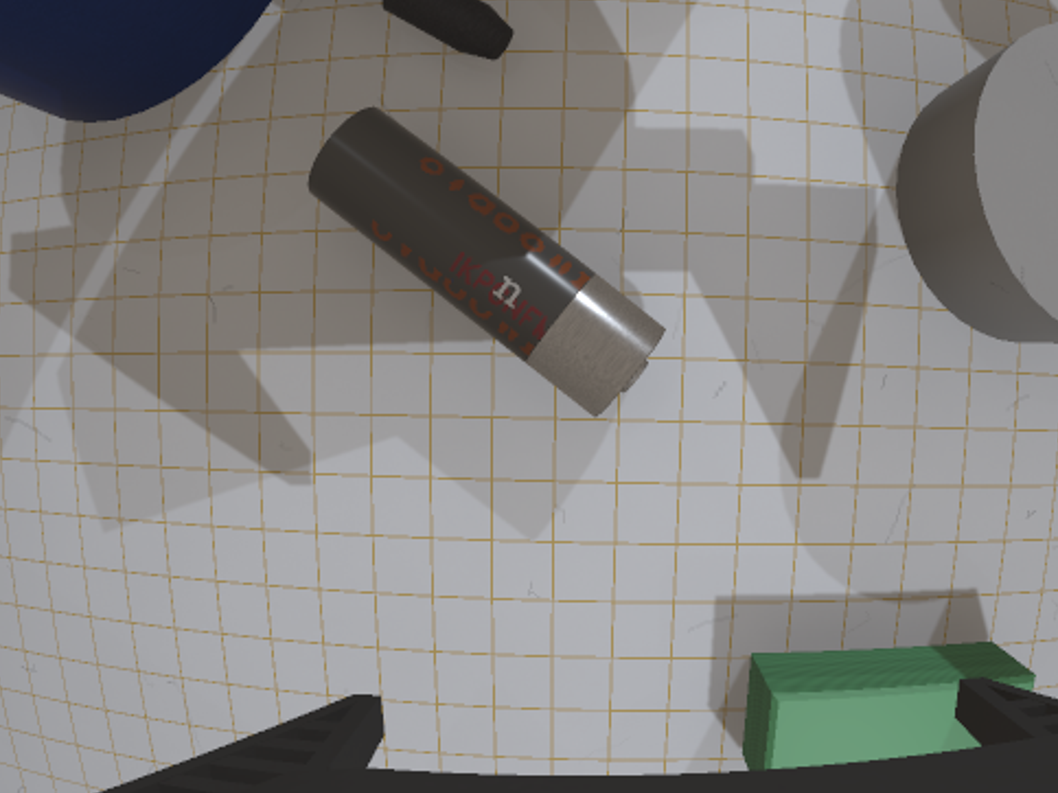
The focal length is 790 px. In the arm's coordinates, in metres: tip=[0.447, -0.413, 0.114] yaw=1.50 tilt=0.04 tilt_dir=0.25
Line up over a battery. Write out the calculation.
Battery: pixel (485, 259)
Spot straight below the gripper: (654, 614)
Gap right in the picture ≈ -0.031 m
Gap up in the picture ≈ 0.070 m
Picture right, in the arm's axes = (cos(yaw), sin(yaw)) = (cos(1.50), sin(1.50)) = (0.071, 0.997)
Picture up, in the arm's axes = (-sin(yaw), cos(yaw)) = (-0.997, 0.071)
Move = gap right · picture right + gap up · picture up = -0.031 · (0.071, 0.997) + 0.070 · (-0.997, 0.071) = (-0.072, -0.026) m
Goal = tip + move = (0.447, -0.413) + (-0.072, -0.026) = (0.375, -0.439) m
Length of the move = √((-0.072)² + (-0.026)²) = 0.077 m
Lined up already (within 0.02 m)? 0.077 ≥ 0.02, so no
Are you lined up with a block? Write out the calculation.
Block: pixel (864, 702)
Spot straight below the gripper: (654, 614)
Gap right in the picture ≈ 0.039 m
Gap up in the picture ≈ -0.012 m
Picture right, in the arm's axes = (cos(yaw), sin(yaw)) = (cos(1.50), sin(1.50)) = (0.071, 0.997)
Picture up, in the arm's axes = (-sin(yaw), cos(yaw)) = (-0.997, 0.071)
Move = gap right · picture right + gap up · picture up = 0.039 · (0.071, 0.997) + (-0.012) · (-0.997, 0.071) = (0.015, 0.038) m
Goal = tip + move = (0.447, -0.413) + (0.015, 0.038) = (0.462, -0.375) m
Length of the move = √(0.015² + 0.038²) = 0.041 m
Lined up (within 0.02 m)? 0.041 ≥ 0.02, so no
